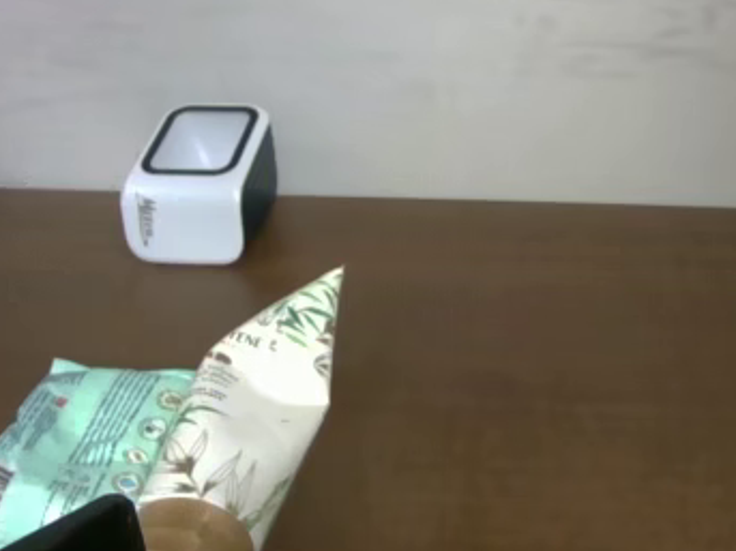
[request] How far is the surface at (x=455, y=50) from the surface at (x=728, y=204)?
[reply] About 27.7 cm
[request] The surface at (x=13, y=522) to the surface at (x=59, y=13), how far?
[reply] About 47.0 cm
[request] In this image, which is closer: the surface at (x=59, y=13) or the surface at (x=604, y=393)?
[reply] The surface at (x=604, y=393)
